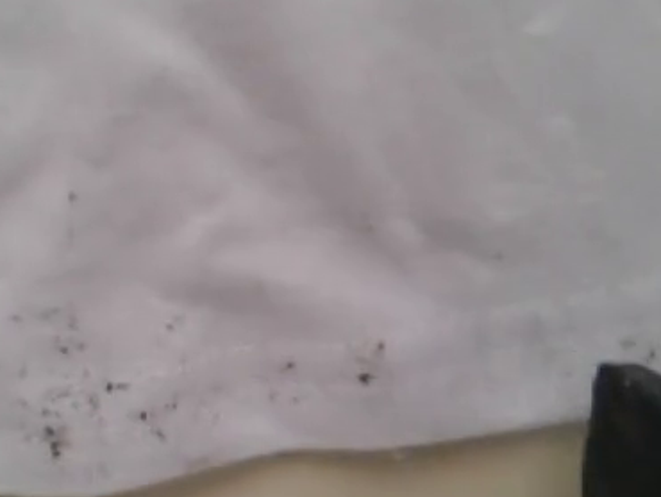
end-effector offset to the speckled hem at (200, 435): 6 millimeters left, then 10 millimeters down, then 13 millimeters forward
